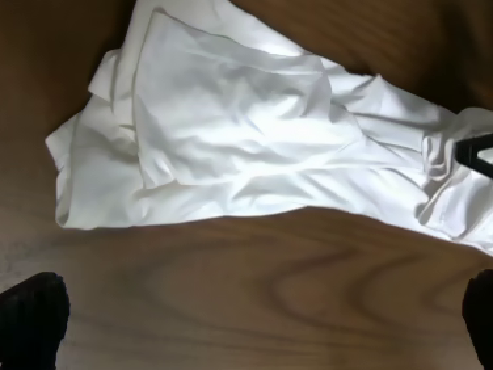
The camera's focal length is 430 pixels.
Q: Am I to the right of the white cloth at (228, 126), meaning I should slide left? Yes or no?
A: Yes
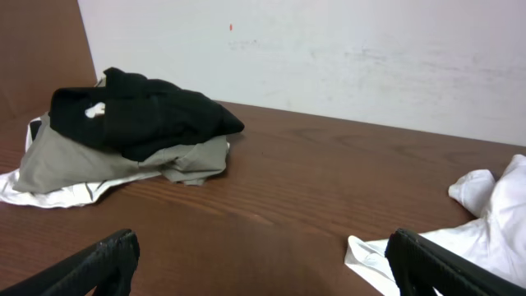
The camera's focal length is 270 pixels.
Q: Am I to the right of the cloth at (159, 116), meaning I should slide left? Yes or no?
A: Yes
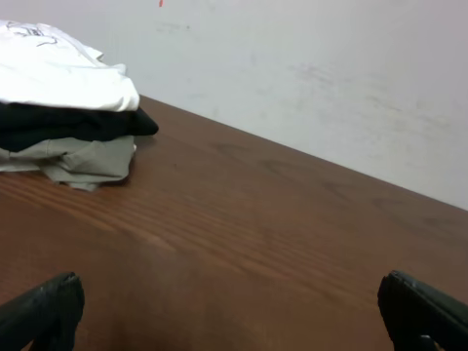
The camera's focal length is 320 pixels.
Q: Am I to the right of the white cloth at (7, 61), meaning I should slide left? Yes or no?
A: Yes
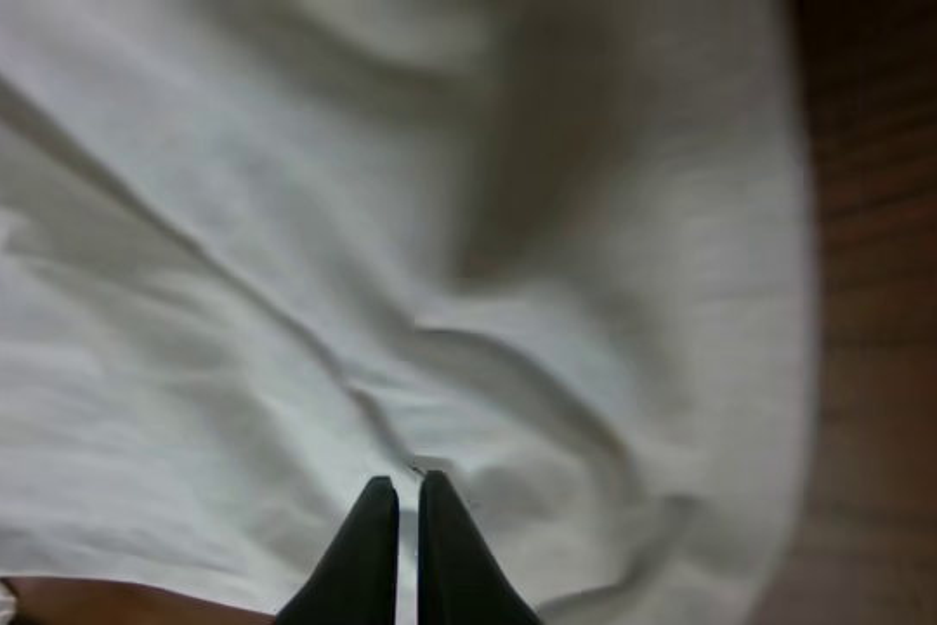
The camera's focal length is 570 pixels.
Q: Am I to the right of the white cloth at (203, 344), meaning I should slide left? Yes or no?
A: Yes
